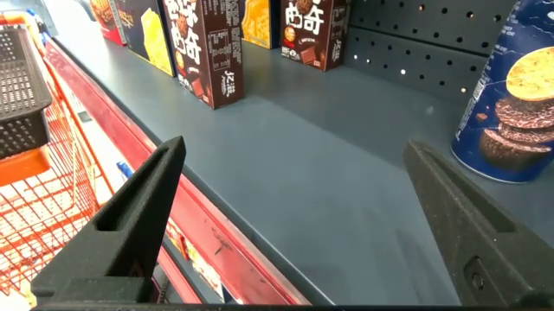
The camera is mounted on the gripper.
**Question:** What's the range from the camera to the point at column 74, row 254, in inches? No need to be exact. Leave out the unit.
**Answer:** 3

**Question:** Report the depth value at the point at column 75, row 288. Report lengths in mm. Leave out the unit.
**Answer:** 60

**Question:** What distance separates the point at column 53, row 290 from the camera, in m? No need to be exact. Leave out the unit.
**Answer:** 0.06

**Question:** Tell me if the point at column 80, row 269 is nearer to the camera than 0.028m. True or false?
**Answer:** false

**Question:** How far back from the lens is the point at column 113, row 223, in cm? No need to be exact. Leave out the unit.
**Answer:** 8

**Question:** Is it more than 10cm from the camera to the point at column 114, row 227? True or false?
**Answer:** false

